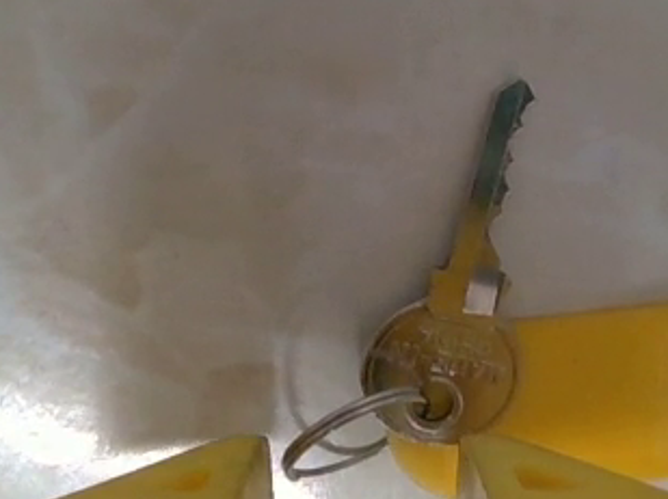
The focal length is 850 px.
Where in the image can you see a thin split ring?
(331, 424)

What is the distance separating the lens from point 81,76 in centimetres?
8.8

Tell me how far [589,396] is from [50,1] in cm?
7.5

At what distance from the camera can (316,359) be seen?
0.101 meters

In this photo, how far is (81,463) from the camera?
0.105 meters

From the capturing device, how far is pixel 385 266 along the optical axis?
9.8 cm

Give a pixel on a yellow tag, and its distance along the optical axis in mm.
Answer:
(632,383), 102 mm

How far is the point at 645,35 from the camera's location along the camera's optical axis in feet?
0.293

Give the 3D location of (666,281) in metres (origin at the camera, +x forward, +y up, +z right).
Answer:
(0.100, -0.004, 0.039)

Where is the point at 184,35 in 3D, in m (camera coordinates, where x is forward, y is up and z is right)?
(0.087, 0.022, -0.016)

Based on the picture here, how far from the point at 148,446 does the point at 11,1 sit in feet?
0.175

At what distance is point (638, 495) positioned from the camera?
77mm

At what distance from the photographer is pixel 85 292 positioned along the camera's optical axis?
9.7 centimetres

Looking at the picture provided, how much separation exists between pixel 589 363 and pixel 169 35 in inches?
2.39

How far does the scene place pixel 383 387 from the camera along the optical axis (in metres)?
0.101

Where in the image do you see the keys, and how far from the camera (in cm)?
[474,258], 9.6 cm
